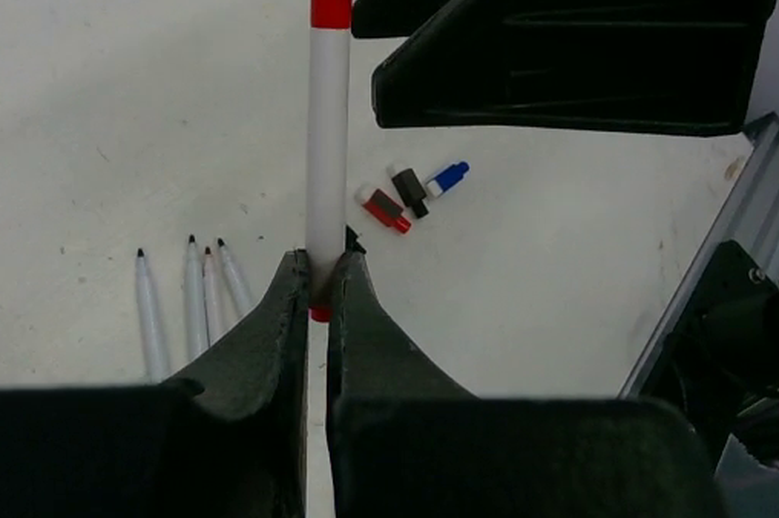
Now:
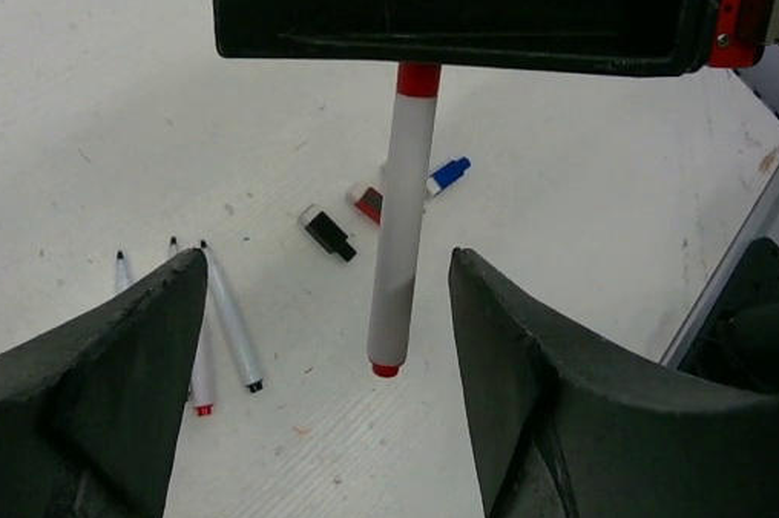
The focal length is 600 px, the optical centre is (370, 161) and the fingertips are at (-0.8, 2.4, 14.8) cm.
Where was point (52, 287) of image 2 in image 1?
[74, 284]
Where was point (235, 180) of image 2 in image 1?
[249, 180]
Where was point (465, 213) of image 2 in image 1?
[465, 214]
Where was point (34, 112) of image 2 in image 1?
[50, 110]
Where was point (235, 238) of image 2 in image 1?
[250, 236]
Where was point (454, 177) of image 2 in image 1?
[455, 180]
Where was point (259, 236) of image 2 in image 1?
[273, 235]
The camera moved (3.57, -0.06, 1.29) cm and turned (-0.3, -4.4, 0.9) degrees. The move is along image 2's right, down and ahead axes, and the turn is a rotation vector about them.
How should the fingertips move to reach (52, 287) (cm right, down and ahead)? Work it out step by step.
Same point in image 1: (74, 284)
Lens distortion: small
Corrected for the turn = (74, 284) rotated by (0.3, 4.4, -0.9) degrees = (131, 281)
Disparity in x = 131 - 52 = 79 px
Pixels from centre = 131 - 370 = -239 px
Depth = (focal length * move right - pixels from centre * move ahead) / disparity = (600 * 3.57 - (-239) * 1.29) / 79 = (2142 - (-308.31)) / 79 = 2450.31 / 79 = 31.0 cm
Right of the camera: about -16.6 cm
Down from the camera: about 6.6 cm
Offset = (right, down, depth) - fingertips = (-16.6, 6.6, 31.0) - (-0.8, 2.4, 14.8) = (-15.8, 4.2, 16.2) cm
Between the fingers? no
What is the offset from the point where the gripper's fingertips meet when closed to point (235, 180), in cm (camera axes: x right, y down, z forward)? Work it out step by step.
Same point in image 1: (249, 180)
Lens distortion: small
Corrected for the turn = (249, 180) rotated by (0.3, 4.4, -0.9) degrees = (297, 178)
Disparity in x = 297 - 235 = 62 px
Pixels from centre = 297 - 370 = -73 px
Depth = (focal length * move right - pixels from centre * move ahead) / disparity = (600 * 3.57 - (-73) * 1.29) / 62 = (2142 - (-94.17)) / 62 = 2236.17 / 62 = 36.1 cm
Right of the camera = (x - centre x) * depth / focal length = (235 - 370) * 36.1 / 600 = -8.1 cm
Down from the camera = (y - centre y) * depth / focal length = (180 - 161) * 36.1 / 600 = 1.1 cm
Offset = (right, down, depth) - fingertips = (-8.1, 1.1, 36.1) - (-0.8, 2.4, 14.8) = (-7.3, -1.3, 21.3) cm
Between the fingers? no
